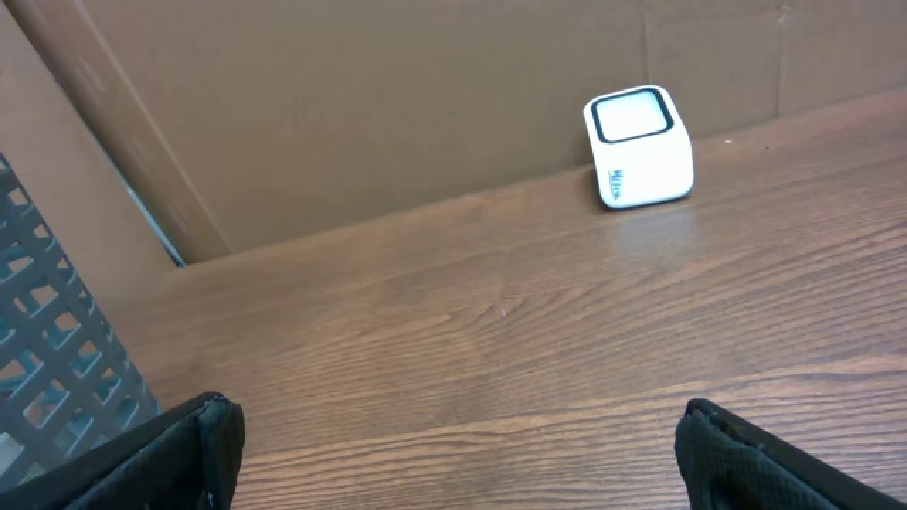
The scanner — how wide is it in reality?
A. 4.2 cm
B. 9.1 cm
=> B.
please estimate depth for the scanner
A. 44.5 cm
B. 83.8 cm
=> A.
